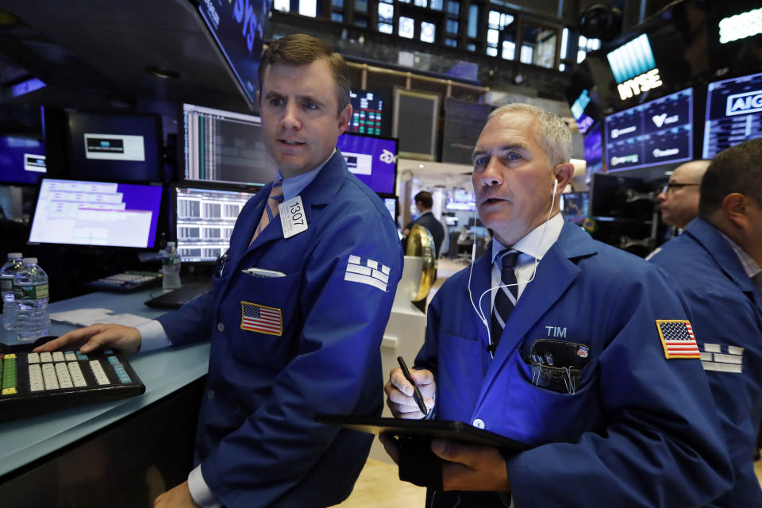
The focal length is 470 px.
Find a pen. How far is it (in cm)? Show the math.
Pixel: (414, 386)
Edge pixels: (398, 356), (426, 415)
Size in the image = sqrt((426 - 398)^2 + (415 - 356)^2) = 65 px
Physical size ≈ 10.8 cm
Distance from the camera = focal length * physical size / size in the image = 470 * 10.8 / 65 = 78.1 cm
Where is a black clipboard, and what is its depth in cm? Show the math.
Pixel: (423, 430)
Edge pixels: (315, 416), (531, 446)
Size in the image = sqrt((531 - 315)^2 + (446 - 416)^2) = 218 px
Physical size ≈ 27.8 cm
Distance from the camera = focal length * physical size / size in the image = 470 * 27.8 / 218 = 59.9 cm
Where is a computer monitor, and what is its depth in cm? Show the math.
Pixel: (96, 214)
Edge pixels: (34, 213), (158, 214)
Size in the image = sqrt((158 - 34)^2 + (214 - 213)^2) = 124 px
Physical size ≈ 40.5 cm
Distance from the camera = focal length * physical size / size in the image = 470 * 40.5 / 124 = 153.5 cm
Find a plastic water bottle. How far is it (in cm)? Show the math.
Pixel: (31, 300)
Edge pixels: (29, 257), (32, 340)
Size in the image = sqrt((32 - 29)^2 + (340 - 257)^2) = 83 px
Physical size ≈ 18.4 cm
Distance from the camera = focal length * physical size / size in the image = 470 * 18.4 / 83 = 104.2 cm
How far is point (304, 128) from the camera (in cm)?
86.3
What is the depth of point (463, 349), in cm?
82.8
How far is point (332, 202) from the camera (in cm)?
84.3
